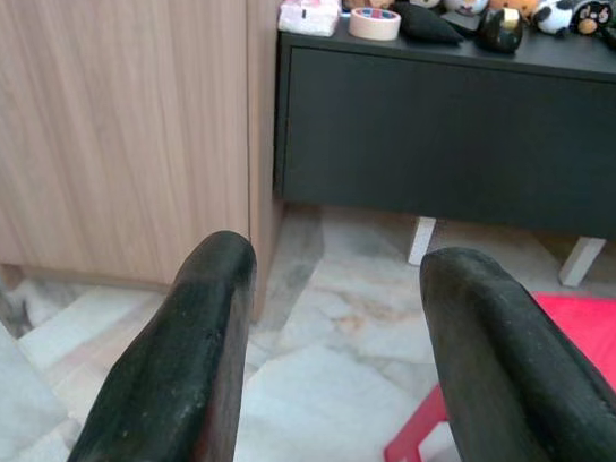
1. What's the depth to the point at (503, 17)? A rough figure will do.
About 80 cm
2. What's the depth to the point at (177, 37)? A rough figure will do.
About 63 cm
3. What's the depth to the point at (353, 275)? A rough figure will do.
About 114 cm
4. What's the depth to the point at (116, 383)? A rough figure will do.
About 6 cm
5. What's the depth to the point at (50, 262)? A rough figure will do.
About 94 cm
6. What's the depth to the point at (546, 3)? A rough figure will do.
About 96 cm
